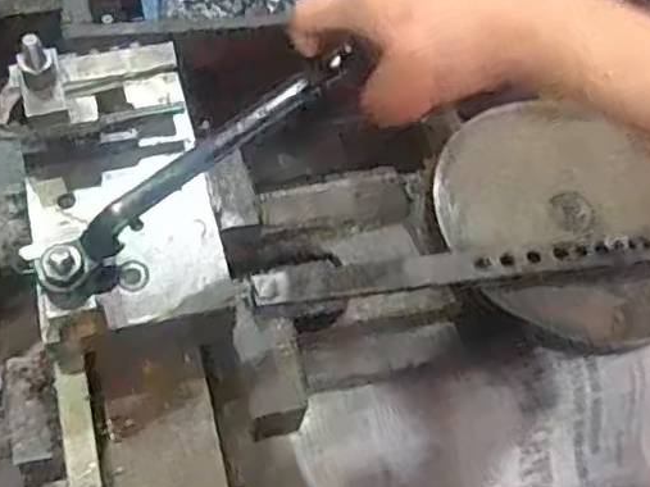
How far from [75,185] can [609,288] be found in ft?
1.20

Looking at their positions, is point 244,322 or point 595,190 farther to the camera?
point 595,190

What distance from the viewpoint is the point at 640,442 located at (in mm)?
663

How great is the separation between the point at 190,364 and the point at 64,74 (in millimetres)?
198

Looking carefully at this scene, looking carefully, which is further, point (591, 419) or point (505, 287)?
point (591, 419)

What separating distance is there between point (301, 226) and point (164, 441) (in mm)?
205

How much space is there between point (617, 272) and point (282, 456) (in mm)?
265

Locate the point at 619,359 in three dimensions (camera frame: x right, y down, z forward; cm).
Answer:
(20.9, 8.2, 62.8)

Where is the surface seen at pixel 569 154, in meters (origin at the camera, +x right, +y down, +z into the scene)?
(0.174, -0.067, 0.610)

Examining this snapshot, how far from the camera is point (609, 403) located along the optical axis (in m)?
0.64

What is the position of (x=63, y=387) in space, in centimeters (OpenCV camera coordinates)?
(-15.0, 8.3, 44.1)

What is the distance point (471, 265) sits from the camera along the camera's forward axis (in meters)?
0.55

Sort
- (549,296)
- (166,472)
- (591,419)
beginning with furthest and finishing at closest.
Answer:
(591,419)
(549,296)
(166,472)

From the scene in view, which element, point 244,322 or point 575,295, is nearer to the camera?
point 244,322

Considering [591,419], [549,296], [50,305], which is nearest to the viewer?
[50,305]

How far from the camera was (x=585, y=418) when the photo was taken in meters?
0.64

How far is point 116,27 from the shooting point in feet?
1.98

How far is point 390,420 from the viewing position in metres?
0.61

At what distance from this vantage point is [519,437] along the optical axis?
0.64 metres

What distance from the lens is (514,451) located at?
637mm

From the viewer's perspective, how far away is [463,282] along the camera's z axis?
545 millimetres

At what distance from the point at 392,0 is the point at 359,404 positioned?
32.1cm

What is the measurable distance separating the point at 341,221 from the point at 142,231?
0.17m
